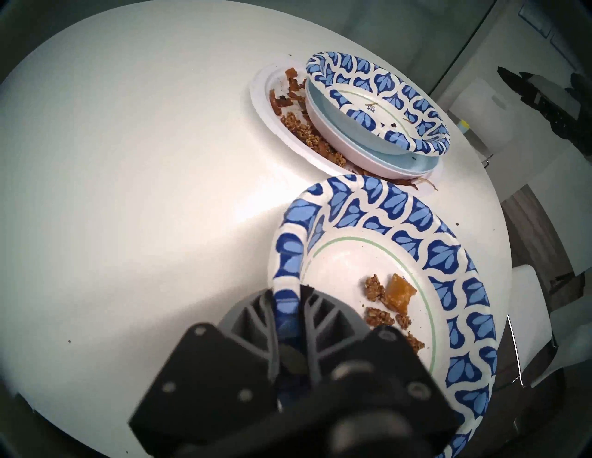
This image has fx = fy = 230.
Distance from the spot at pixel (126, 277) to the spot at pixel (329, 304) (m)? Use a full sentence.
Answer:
The spot at pixel (329, 304) and the spot at pixel (126, 277) are 0.118 m apart.
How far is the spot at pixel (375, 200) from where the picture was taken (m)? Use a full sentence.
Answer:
Measured from the camera, the spot at pixel (375, 200) is 0.167 m away.
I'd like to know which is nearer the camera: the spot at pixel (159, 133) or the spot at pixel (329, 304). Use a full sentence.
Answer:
For the spot at pixel (159, 133) versus the spot at pixel (329, 304), closer to the camera is the spot at pixel (329, 304).
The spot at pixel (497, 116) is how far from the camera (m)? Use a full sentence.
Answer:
The range from the camera to the spot at pixel (497, 116) is 1.211 m.
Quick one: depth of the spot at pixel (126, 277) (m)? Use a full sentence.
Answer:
In camera coordinates, the spot at pixel (126, 277) has a depth of 0.122 m.
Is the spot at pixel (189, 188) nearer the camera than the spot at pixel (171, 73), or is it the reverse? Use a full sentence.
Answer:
Of the spot at pixel (189, 188) and the spot at pixel (171, 73), the shallower in depth is the spot at pixel (189, 188).
